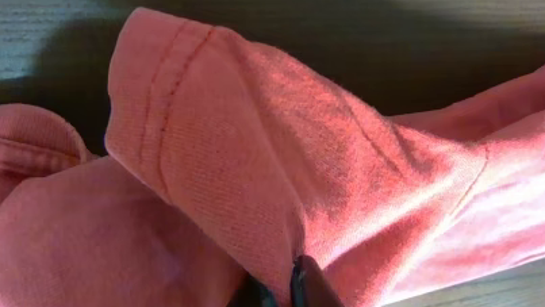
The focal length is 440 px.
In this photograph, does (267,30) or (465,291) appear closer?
(267,30)

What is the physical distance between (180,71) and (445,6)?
14.7 cm

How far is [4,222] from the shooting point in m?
0.14

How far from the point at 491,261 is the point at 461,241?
0.130ft

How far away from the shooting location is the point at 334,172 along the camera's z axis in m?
0.16

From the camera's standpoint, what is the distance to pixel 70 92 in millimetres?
175

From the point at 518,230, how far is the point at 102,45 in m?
0.27

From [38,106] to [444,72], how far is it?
0.623ft

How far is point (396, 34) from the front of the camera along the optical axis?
20.6 cm

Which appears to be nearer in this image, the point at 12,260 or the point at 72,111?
the point at 12,260

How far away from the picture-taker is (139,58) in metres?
0.12

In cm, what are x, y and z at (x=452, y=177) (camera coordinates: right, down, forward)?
(8.5, 1.1, 20.6)

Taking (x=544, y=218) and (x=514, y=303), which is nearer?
(x=544, y=218)

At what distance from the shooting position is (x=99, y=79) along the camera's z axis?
17.5 cm

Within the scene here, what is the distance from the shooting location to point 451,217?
22.2 cm

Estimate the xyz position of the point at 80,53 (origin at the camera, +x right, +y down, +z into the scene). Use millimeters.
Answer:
(-74, -39, 169)

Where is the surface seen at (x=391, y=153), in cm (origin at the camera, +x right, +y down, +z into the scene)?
(4.9, 0.0, 18.0)

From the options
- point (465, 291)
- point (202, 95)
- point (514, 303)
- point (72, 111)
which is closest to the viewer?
point (202, 95)

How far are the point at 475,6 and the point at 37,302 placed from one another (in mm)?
221

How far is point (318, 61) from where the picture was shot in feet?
0.66

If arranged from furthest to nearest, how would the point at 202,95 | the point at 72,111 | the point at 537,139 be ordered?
the point at 537,139
the point at 72,111
the point at 202,95

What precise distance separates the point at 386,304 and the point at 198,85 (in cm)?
22.9

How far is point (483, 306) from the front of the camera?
1.081ft
